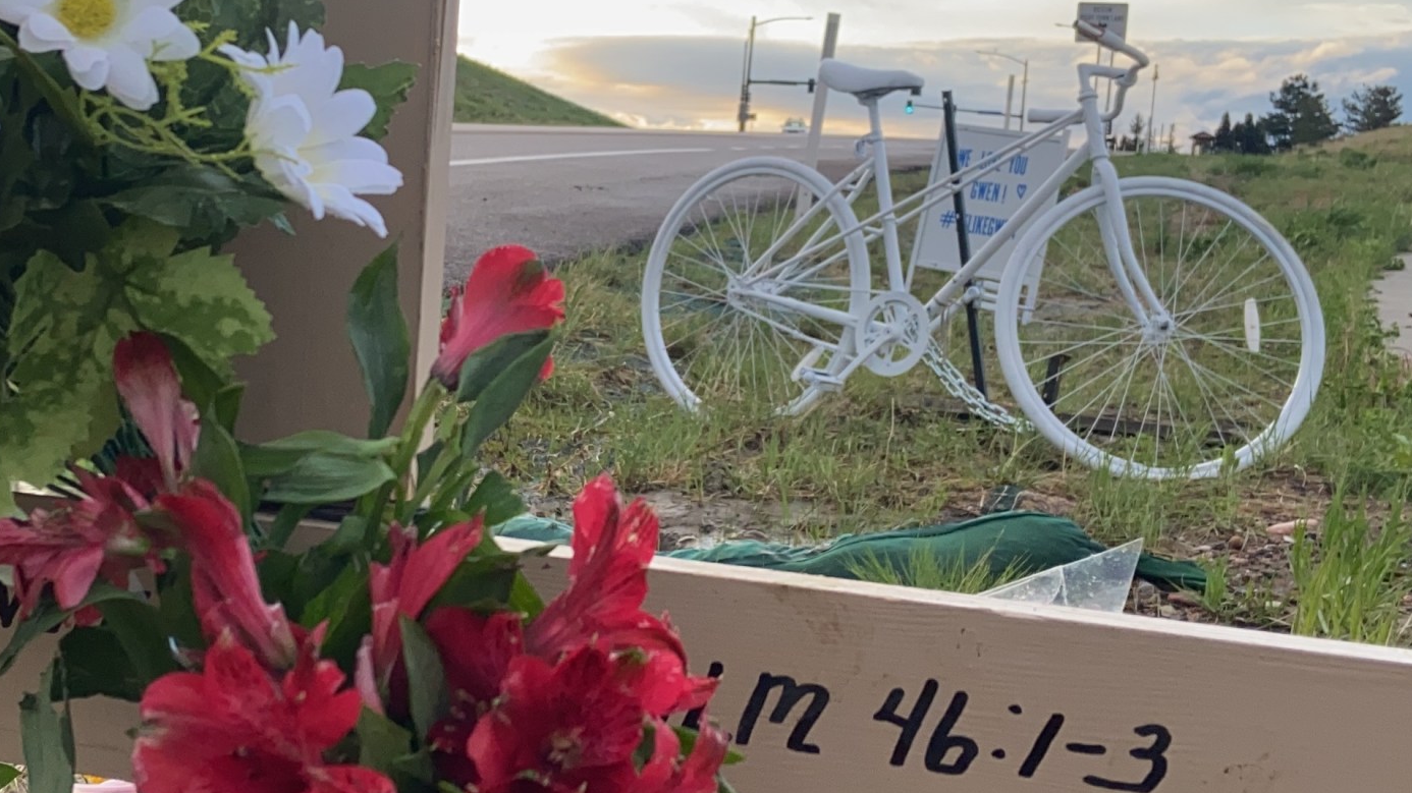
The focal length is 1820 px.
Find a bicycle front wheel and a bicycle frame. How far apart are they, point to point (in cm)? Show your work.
Bicycle front wheel: pixel (1171, 355), depth ≈ 383.0 cm
Bicycle frame: pixel (998, 243), depth ≈ 376.5 cm
Difference across the image ≈ 44.4 cm
Depth difference = 383.0 − 376.5 = 6.5 cm
Distance = √(difference across the image² + depth difference²) = √(44.4² + 6.5²) = 44.9 cm
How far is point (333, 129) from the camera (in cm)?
107.9
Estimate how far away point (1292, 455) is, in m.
3.487
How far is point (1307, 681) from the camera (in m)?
1.214
